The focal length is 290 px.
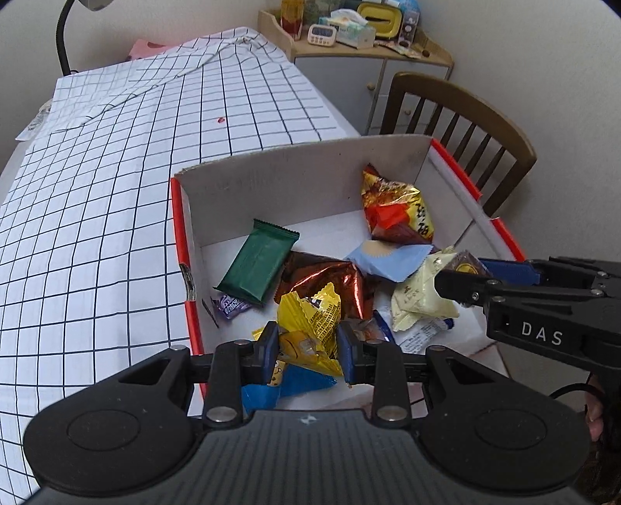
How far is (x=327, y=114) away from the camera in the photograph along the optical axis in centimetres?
48.2

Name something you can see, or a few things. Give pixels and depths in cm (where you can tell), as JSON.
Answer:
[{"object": "green bar", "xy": [258, 266], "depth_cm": 27.9}, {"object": "copper foil pack", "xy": [330, 276]}, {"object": "red-edged cardboard box", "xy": [295, 183], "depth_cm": 28.7}, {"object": "cream packet", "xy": [419, 295], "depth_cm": 24.7}, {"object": "crumpled yellow wrapper", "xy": [311, 323], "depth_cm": 13.4}, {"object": "checked tablecloth", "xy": [117, 194], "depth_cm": 34.8}]

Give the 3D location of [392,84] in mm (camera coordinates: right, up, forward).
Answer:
(237, 482, 678)

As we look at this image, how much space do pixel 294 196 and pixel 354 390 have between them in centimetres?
20.3

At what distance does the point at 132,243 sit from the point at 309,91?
1.477ft

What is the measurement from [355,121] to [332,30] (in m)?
0.322

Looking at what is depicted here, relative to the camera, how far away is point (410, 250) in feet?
0.907

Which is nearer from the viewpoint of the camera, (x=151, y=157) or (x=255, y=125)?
(x=151, y=157)

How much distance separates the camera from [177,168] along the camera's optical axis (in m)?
0.382

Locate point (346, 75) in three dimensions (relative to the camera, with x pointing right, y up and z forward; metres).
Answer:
(0.112, 0.528, 0.714)

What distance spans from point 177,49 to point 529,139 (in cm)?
106.5

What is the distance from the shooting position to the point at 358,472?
0.142 feet

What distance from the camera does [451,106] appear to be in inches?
25.43

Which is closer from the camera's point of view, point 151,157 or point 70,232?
point 70,232

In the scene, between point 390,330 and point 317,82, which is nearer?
point 390,330

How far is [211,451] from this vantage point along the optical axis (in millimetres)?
47

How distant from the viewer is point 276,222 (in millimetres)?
325

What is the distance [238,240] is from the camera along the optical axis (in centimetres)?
32.0
